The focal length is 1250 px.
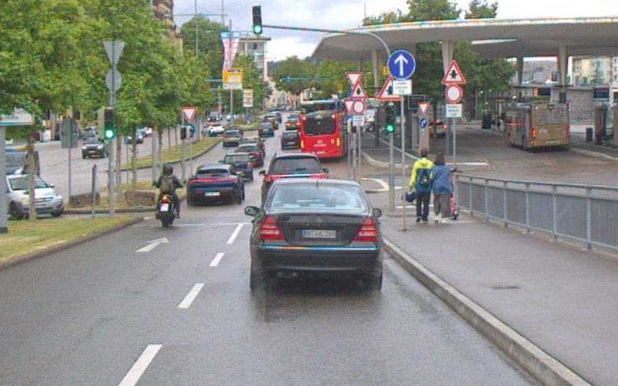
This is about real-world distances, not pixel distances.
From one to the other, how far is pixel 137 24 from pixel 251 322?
3247 centimetres

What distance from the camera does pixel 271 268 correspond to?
1484cm

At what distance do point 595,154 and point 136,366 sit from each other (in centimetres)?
7002

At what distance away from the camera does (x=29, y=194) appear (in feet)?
113

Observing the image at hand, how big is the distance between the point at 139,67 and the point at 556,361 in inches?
1461

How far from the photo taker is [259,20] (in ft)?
124

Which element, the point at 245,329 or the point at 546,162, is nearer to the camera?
the point at 245,329

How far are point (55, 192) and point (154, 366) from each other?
32.9 meters

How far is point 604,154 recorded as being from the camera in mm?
75220

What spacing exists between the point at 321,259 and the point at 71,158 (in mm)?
32557

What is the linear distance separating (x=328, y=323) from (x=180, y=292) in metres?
3.65

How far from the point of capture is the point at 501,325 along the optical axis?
11.3 meters

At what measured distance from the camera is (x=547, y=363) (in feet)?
31.0

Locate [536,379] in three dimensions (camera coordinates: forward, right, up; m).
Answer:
(9.40, 1.70, -1.32)

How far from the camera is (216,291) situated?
15.8 meters

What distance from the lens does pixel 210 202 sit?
44.7 metres

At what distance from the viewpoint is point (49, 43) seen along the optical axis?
105ft

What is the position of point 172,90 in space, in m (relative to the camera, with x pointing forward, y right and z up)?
(52.67, -5.72, 4.10)

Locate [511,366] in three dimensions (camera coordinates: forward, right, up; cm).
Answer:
(1014, 163, -133)
